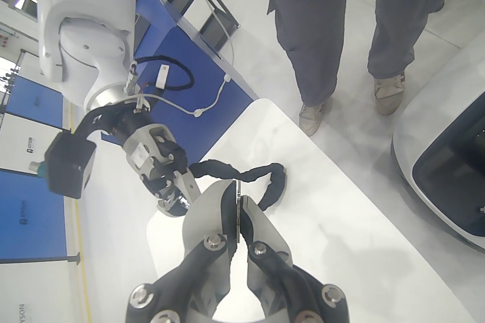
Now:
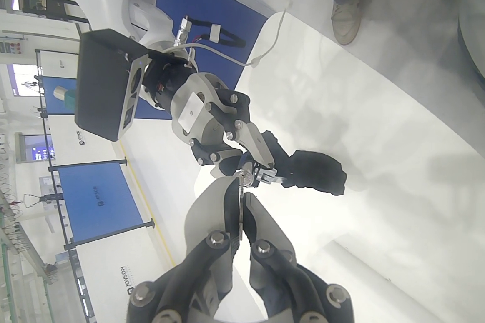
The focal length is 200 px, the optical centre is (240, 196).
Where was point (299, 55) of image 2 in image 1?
[273, 132]
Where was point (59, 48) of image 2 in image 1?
hidden
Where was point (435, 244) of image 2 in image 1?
[367, 306]
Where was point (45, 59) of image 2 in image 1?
[27, 61]
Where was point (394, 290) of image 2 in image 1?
out of view
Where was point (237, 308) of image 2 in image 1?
out of view
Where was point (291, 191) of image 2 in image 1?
hidden
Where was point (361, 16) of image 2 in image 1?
[321, 119]
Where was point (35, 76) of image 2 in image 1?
[9, 72]
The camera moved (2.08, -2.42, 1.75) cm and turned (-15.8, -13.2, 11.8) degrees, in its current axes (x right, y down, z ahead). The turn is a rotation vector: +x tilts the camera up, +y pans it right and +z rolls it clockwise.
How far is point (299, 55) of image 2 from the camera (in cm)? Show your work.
In image 1: (273, 132)
Lens distortion: too large to triangulate
Depth ≈ 35.6 cm
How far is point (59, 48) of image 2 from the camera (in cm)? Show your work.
In image 1: hidden, so can't triangulate
Depth ≈ 452.7 cm
